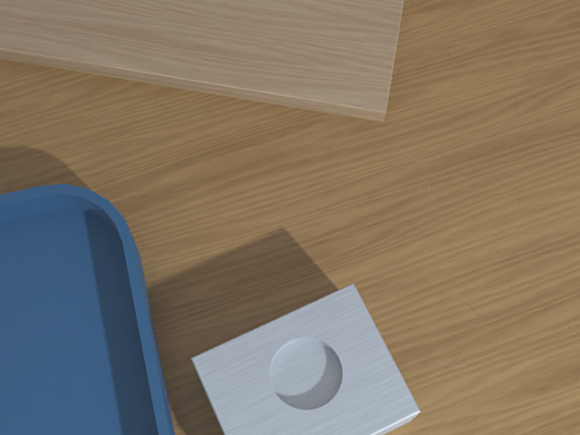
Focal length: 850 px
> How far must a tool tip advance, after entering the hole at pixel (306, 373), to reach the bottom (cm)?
0.6
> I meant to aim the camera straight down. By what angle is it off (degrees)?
21
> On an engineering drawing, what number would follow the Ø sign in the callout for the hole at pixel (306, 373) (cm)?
2.7
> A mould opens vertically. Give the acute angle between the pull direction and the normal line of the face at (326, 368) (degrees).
0
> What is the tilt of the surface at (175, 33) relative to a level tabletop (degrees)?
0
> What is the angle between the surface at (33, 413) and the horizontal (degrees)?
0
